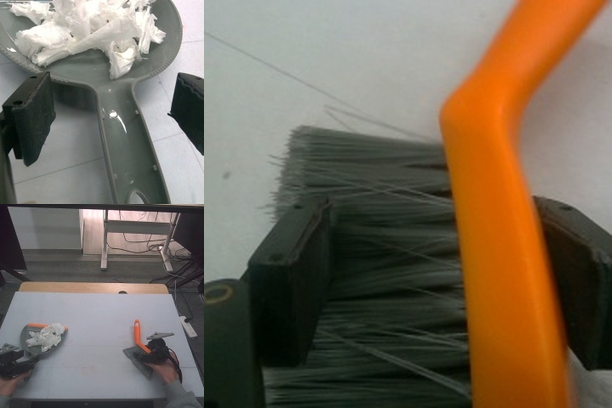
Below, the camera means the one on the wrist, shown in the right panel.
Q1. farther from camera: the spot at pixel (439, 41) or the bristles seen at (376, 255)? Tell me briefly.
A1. the spot at pixel (439, 41)

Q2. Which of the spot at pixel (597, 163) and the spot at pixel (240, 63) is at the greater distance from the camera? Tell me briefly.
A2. I think the spot at pixel (240, 63).

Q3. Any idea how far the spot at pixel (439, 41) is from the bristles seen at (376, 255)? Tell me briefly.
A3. About 94 mm, straight-line.

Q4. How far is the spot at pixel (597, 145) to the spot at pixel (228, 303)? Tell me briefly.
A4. It's about 113 mm.

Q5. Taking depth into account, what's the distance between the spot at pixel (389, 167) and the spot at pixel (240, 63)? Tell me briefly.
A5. Roughly 95 mm in a straight line.

